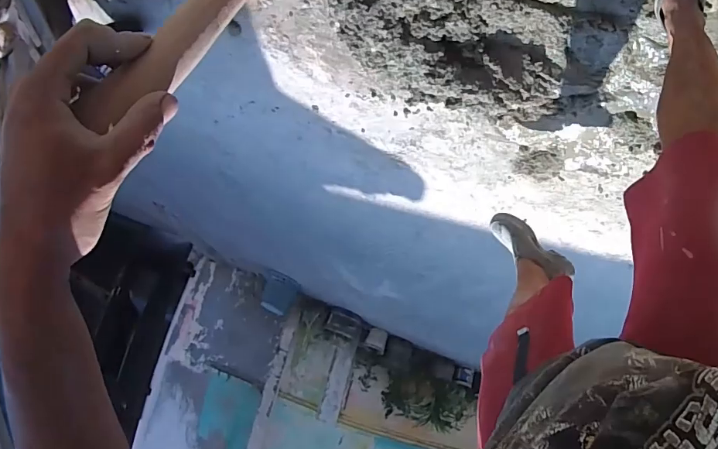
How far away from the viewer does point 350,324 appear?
4665 mm

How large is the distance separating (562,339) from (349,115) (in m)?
1.097

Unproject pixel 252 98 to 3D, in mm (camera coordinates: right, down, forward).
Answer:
(-436, -467, 1792)

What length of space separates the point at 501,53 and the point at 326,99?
2.315 feet

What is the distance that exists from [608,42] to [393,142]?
87.5 cm

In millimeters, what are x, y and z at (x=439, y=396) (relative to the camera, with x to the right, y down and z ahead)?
(710, 1701, 4499)

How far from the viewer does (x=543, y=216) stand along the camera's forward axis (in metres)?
1.641

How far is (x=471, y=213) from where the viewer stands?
1842 mm

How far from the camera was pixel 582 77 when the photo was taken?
98.0 centimetres

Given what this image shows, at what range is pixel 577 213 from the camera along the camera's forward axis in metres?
1.541

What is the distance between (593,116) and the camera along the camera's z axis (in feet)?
3.602

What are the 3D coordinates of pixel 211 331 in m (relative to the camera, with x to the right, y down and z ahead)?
(-1.736, 1.178, 5.178)

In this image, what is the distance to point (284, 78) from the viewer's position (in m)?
1.570

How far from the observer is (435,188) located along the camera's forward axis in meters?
1.795

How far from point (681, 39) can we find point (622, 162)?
0.678m

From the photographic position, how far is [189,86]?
189.9 cm
